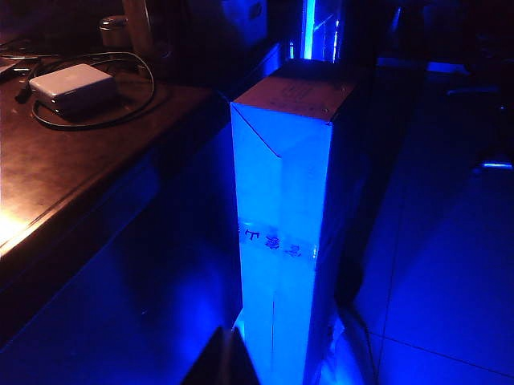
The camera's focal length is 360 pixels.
Distance the end effector must still advance to come level with the tall blue-lit box at x=285, y=241? -> 30.2 cm
Say whether the tall blue-lit box at x=285, y=241 is left of the gripper. Return a boolean. -> False
